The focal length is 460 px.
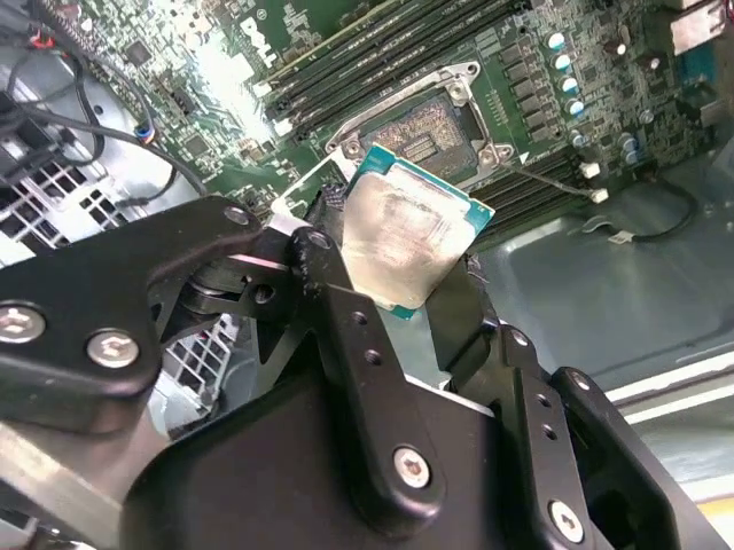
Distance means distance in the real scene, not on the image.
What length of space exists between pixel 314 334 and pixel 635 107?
0.897 feet

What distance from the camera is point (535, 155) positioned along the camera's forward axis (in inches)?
11.34

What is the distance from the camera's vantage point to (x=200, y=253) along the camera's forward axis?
88 mm

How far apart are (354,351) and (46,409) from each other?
1.73 inches

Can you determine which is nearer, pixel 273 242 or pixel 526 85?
pixel 273 242

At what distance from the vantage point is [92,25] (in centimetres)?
24.9

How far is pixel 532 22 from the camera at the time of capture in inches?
9.63

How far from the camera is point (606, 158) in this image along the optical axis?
0.946ft

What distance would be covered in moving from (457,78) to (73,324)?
0.820 ft

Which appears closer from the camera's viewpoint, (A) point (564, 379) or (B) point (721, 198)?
(A) point (564, 379)

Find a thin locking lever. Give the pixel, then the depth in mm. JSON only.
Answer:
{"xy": [557, 185], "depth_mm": 295}

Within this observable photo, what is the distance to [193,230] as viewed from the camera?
0.091m

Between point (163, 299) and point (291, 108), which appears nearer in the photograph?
point (163, 299)

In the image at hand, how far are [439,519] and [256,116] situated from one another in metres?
0.261

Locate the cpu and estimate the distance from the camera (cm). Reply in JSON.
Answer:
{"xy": [412, 241], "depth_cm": 14.6}

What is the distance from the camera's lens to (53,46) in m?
0.252

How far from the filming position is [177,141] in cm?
28.7

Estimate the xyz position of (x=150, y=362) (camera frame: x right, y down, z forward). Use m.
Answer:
(-0.029, 0.012, 0.062)

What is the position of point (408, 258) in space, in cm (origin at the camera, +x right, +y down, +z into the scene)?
(1.4, -0.5, 15.0)
